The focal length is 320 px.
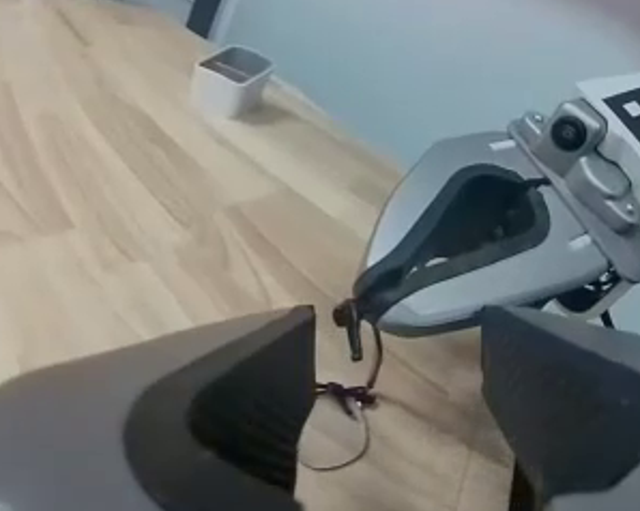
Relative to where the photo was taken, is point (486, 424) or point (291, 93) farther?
point (291, 93)

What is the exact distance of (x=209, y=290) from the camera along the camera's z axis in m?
0.259

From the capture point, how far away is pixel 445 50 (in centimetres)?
80.7

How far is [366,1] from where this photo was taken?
34.23 inches

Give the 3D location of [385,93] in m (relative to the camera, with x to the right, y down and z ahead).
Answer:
(0.210, -0.544, 0.980)

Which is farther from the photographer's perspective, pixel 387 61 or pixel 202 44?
pixel 387 61

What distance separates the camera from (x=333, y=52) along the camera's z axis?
1019 millimetres

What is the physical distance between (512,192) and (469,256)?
51 millimetres

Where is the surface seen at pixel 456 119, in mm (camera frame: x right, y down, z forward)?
(425, -419, 887)

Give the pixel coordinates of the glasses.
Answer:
(346, 398)

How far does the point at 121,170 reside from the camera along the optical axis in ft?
1.016

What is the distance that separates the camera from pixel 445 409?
24.3cm

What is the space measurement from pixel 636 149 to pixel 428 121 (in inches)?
37.60

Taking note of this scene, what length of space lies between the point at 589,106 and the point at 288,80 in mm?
1261

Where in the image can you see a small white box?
(235, 74)

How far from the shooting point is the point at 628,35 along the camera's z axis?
1.610 feet

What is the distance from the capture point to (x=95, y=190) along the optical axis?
27.8cm

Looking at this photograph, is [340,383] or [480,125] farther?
[480,125]

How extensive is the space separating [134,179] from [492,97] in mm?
942
